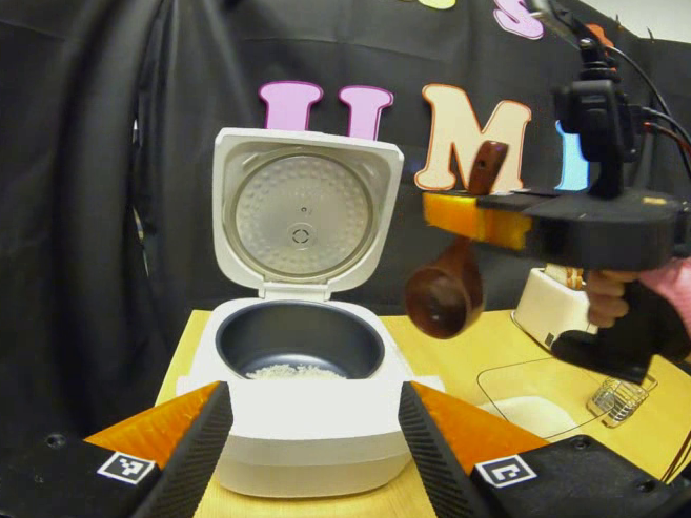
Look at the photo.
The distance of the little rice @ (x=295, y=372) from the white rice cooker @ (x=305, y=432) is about 24.2 centimetres.
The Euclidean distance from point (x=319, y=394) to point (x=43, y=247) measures 49.8 centimetres.
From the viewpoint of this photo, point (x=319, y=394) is 25.5 centimetres away.
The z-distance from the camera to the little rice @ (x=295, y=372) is 44.6 centimetres.
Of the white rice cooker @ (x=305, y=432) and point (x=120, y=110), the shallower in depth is the white rice cooker @ (x=305, y=432).
